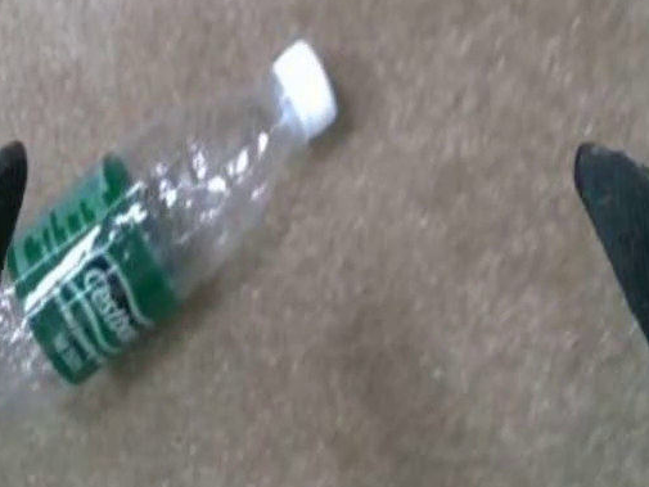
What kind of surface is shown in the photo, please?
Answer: A brownish-grey, carpet-like surface
Could you check which is nearer to the camera, the point at (27, 458) or the bottle at pixel (142, 258)?
Answer: bottle at pixel (142, 258)
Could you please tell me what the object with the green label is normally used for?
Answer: Holding a drink, such as water
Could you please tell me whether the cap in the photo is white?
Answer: Yes, the cap is white.
what depth is the point at (432, 297) at
(Unit: cm) A rough figure will do. Digits only.
Answer: 30
